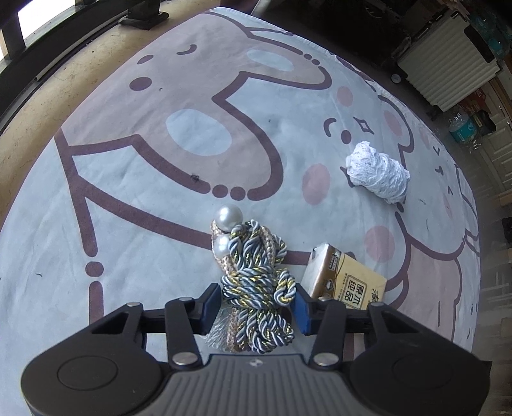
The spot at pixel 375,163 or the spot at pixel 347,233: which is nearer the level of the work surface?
the spot at pixel 347,233
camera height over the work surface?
17cm
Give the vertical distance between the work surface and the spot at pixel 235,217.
3cm
